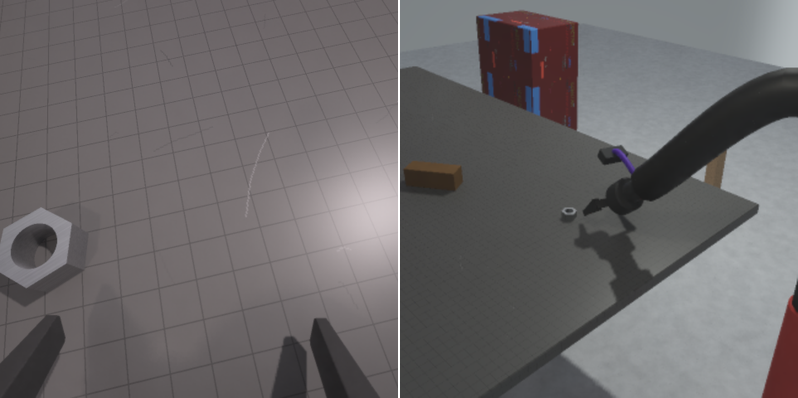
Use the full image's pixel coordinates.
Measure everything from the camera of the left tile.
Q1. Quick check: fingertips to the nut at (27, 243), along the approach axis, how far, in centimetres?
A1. 3.7

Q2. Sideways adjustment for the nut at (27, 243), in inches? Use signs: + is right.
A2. -3.1

